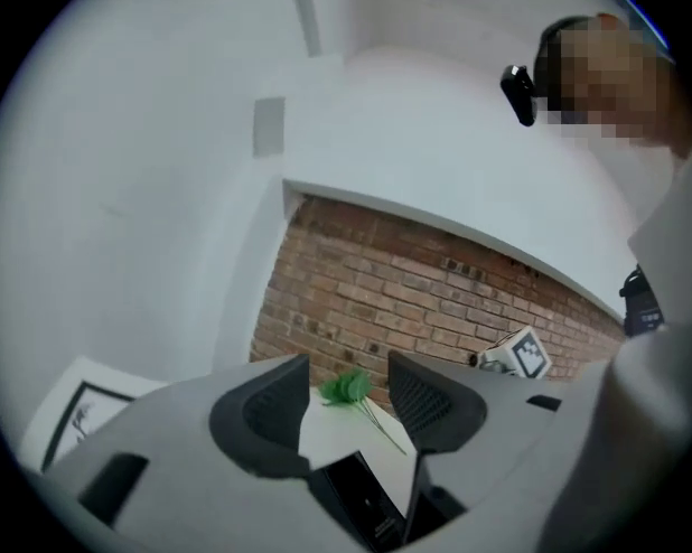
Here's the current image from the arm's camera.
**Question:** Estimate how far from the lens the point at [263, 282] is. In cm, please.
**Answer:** 69.2 centimeters, roughly.

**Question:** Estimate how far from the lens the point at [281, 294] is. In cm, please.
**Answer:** 69.7 centimeters, roughly.

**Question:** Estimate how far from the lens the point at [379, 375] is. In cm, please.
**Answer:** 60.8 centimeters, roughly.

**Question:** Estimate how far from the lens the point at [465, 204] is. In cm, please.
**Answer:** 50.8 centimeters, roughly.

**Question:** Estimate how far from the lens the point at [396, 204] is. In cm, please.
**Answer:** 55.2 centimeters, roughly.

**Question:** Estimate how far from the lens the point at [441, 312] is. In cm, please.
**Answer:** 61.3 centimeters, roughly.

